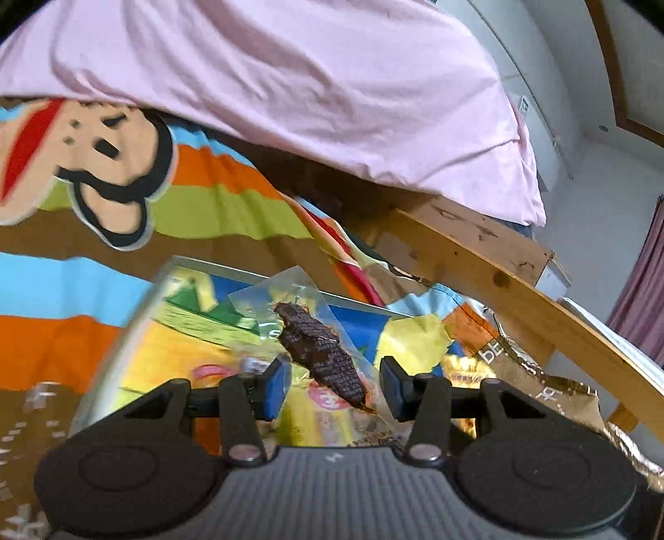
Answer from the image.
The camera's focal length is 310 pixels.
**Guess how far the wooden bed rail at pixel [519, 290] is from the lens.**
42.0 cm

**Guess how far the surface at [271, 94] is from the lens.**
43.9 cm

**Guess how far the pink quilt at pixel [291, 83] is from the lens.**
43.7 cm

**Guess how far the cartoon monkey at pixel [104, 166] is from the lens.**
28.5 cm

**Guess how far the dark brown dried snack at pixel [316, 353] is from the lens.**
14.8 cm

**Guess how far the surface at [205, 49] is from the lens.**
37.6 cm

